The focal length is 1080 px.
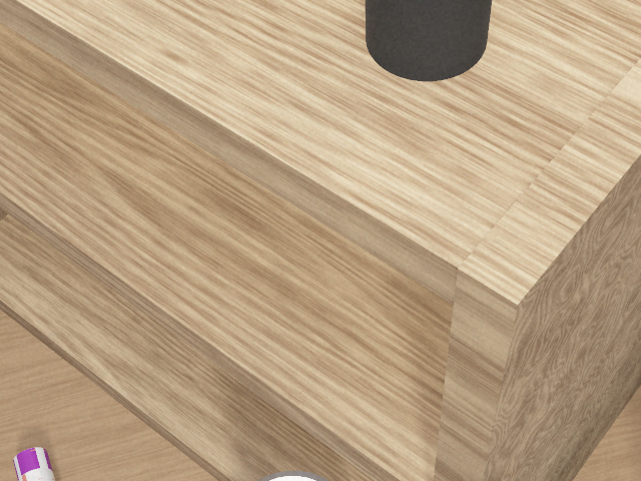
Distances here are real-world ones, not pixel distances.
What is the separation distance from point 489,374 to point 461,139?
0.063 m

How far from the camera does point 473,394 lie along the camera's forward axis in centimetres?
30.7

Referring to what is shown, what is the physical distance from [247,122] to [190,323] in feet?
0.514

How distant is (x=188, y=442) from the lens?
0.568 meters

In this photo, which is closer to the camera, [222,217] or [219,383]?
[222,217]

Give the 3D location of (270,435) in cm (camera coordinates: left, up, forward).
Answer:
(2.6, -10.2, 56.9)

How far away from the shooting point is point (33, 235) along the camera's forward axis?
651mm

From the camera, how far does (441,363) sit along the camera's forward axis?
0.421m

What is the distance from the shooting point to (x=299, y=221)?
0.463 m

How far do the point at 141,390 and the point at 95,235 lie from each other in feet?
0.491

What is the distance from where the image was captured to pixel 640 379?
0.580m

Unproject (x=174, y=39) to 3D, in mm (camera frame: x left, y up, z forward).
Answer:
(43, 59, 317)

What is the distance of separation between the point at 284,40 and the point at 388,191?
6.3 cm

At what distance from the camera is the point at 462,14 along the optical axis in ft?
0.937

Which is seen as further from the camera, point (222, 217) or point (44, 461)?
point (44, 461)

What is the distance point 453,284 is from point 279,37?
94mm

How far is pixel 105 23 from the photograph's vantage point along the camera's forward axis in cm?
32.2

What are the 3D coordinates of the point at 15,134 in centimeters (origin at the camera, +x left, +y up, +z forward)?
(14.1, 4.9, 49.8)

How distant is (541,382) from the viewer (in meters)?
0.340

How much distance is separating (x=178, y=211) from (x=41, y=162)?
0.234ft
